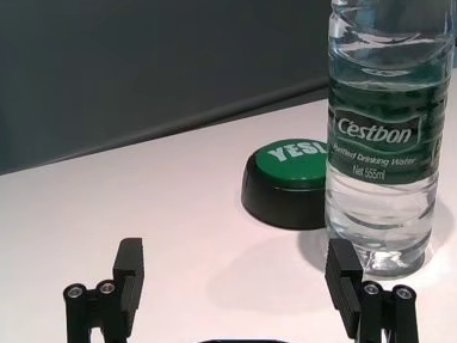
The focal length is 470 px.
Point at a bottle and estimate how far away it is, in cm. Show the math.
Pixel: (390, 24)
Edges: (329, 58), (451, 60)
Size in the image = sqrt((451 - 329)^2 + (60 - 58)^2) = 122 px
Physical size ≈ 5.7 cm
Depth = focal length * physical size / size in the image = 470 * 5.7 / 122 = 22.0 cm
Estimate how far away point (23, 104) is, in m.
0.863
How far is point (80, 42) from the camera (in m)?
0.867
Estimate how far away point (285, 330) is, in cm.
24.8
